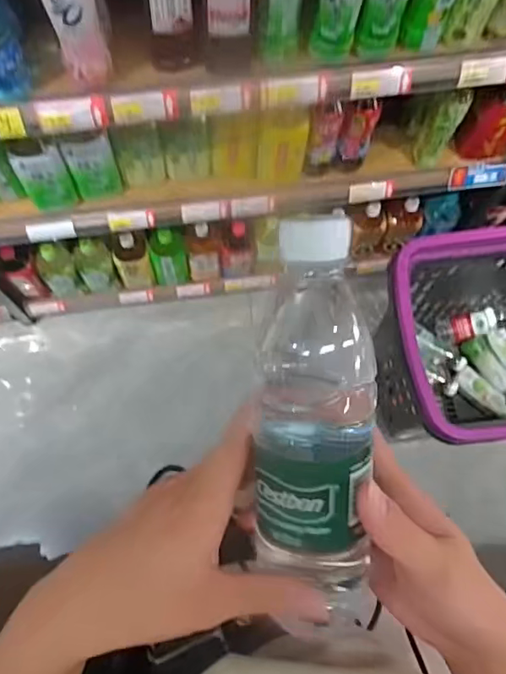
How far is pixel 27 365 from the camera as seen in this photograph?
149.6 centimetres

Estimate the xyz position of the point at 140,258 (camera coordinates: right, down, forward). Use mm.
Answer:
(-275, -187, 1311)

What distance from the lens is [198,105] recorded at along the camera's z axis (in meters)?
0.83

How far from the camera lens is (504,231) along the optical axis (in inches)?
49.29

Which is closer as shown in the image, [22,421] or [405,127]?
[405,127]

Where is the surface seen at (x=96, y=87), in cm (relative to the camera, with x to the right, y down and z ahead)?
(-22.3, -35.3, 78.2)

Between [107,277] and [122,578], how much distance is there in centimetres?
114.2

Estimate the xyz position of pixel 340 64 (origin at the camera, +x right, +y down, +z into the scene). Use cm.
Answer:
(12.7, -40.0, 83.0)

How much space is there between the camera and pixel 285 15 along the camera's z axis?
76.2 cm

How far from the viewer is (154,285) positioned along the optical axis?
4.615 ft

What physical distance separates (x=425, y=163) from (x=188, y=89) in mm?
552

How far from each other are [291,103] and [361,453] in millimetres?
724

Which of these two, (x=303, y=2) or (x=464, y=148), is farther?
(x=464, y=148)

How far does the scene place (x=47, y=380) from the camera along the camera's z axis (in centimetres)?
151.0

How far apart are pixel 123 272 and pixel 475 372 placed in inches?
38.04

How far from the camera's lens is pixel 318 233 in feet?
4.43

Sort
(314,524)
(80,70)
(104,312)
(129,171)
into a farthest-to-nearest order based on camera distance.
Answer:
1. (104,312)
2. (129,171)
3. (80,70)
4. (314,524)

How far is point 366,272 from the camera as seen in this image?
155.1 centimetres

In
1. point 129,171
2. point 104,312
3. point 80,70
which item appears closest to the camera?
point 80,70

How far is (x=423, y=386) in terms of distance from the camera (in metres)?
1.03

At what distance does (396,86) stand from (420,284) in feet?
1.62

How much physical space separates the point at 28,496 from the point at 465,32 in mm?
1424

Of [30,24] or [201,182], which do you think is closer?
[30,24]
